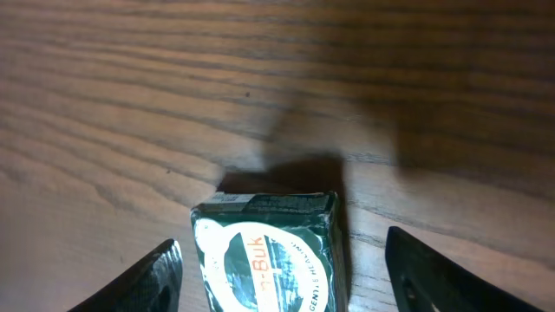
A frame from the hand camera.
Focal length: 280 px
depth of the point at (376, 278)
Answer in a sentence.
The point at (376, 278) sits 12.9 cm from the camera.
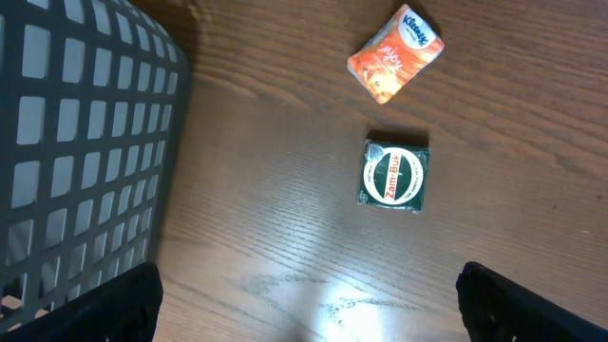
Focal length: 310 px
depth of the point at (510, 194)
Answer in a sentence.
The point at (510, 194) sits 30.2 cm from the camera.
